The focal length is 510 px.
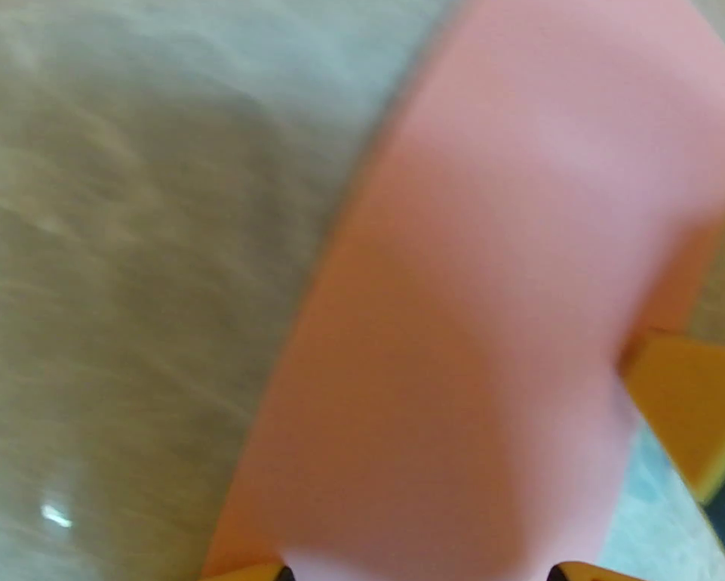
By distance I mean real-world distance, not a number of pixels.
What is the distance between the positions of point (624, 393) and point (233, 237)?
0.331 feet

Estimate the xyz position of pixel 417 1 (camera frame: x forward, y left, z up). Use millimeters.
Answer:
(83, -9, 55)

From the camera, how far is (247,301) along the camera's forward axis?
8.1 centimetres

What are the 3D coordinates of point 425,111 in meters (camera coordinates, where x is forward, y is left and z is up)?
(0.087, -0.011, 0.032)

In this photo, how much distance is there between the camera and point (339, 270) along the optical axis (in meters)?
0.086

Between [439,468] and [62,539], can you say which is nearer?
[62,539]

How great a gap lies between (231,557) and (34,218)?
7.1 centimetres

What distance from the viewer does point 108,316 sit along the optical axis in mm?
73

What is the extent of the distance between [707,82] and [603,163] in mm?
62

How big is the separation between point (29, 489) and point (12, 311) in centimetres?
3.2

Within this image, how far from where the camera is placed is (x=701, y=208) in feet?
0.392

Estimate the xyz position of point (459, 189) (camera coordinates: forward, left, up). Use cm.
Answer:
(9.2, -1.8, 1.9)

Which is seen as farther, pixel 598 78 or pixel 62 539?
pixel 598 78

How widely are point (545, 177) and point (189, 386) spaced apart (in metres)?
0.079

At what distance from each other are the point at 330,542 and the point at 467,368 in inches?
1.76

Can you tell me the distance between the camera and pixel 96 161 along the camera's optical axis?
2.72 inches

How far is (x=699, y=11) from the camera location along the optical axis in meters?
0.113

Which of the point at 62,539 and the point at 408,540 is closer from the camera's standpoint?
the point at 62,539

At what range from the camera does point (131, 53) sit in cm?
6.8

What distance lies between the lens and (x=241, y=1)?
0.239ft

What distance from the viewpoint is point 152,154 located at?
72 millimetres
